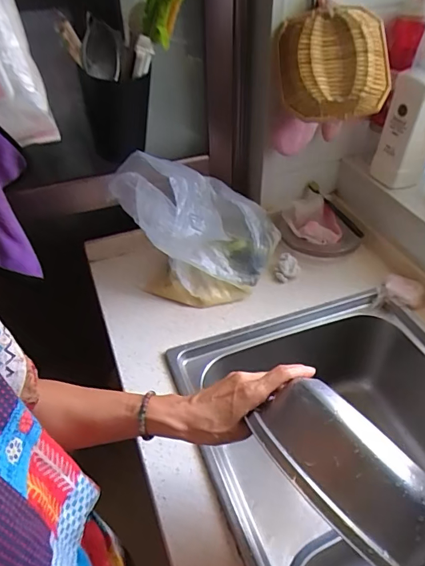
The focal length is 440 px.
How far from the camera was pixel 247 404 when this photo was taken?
1.439ft

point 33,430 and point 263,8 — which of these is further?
point 263,8

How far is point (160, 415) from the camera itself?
1.438 feet

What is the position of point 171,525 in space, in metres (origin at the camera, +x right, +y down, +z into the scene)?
(-0.053, 0.308, 0.559)

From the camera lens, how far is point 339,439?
36.4 cm

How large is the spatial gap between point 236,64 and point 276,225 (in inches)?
13.58

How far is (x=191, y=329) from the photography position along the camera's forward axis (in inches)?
31.63

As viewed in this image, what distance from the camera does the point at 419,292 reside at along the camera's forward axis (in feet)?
2.69

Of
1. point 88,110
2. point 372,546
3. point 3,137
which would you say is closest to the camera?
point 372,546

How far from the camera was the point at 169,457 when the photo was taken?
625 mm

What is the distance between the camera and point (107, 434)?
17.42 inches

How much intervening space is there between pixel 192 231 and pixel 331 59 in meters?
0.37

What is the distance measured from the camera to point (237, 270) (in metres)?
0.84

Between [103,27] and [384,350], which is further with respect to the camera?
[384,350]

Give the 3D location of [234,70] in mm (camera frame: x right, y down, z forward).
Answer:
(47, -452, 937)

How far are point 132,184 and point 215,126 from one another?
366 millimetres

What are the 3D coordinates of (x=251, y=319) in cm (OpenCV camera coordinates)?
(7.1, 6.7, 81.1)

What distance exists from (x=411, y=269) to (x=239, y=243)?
0.35 m

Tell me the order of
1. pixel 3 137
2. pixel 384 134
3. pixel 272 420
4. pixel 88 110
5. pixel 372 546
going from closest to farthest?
pixel 372 546 → pixel 272 420 → pixel 3 137 → pixel 88 110 → pixel 384 134

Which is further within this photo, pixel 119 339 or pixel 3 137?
pixel 119 339

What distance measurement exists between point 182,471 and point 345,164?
72.4cm

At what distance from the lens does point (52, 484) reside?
1.236 feet

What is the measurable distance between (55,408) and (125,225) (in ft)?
1.77
